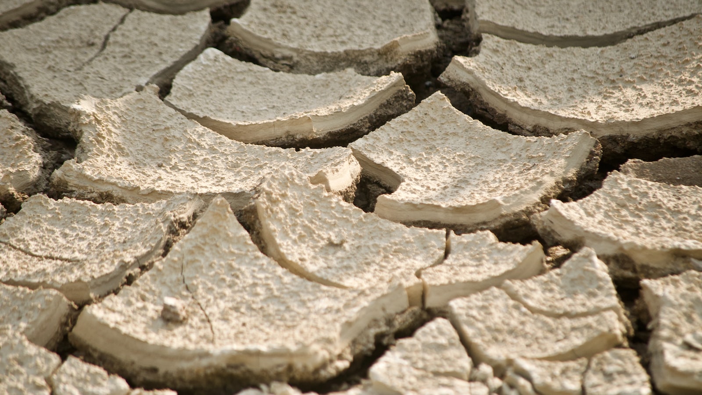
distance camera to the fan-shaped mud piece at pixel (x=232, y=317): 42.3 centimetres.
length estimate for the fan-shaped mud piece at pixel (x=232, y=317): 16.0 centimetres.
